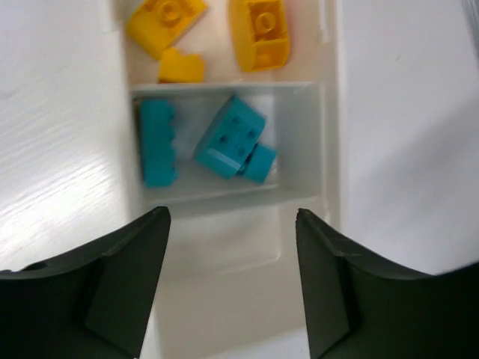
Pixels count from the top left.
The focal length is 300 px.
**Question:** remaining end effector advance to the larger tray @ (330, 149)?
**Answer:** Approx. 6.7 centimeters

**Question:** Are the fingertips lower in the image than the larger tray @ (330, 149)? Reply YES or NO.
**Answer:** YES

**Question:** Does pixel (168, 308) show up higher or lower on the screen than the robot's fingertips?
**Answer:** Lower

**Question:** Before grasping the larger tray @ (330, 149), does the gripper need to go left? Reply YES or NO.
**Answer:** NO

